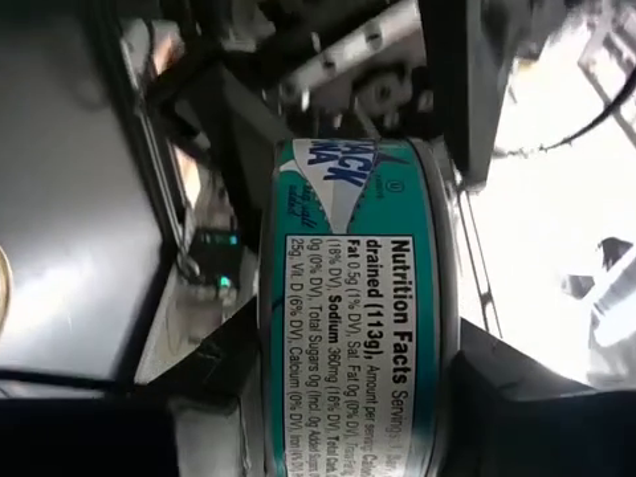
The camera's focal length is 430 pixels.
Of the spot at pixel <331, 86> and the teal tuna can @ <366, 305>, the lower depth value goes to the teal tuna can @ <366, 305>.
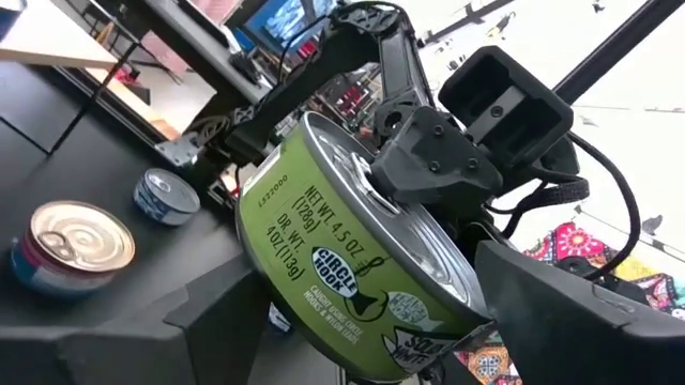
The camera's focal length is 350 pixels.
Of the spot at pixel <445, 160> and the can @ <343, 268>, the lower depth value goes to the can @ <343, 268>.
